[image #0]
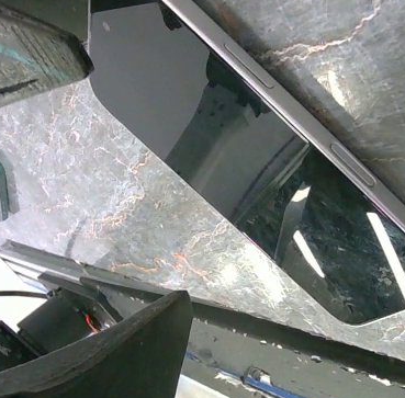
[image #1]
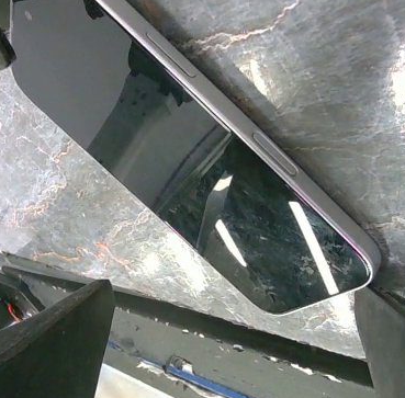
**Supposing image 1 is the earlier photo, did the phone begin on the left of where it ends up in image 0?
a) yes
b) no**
a

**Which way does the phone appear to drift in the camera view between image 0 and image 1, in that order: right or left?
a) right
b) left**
b

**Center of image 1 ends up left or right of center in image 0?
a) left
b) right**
b

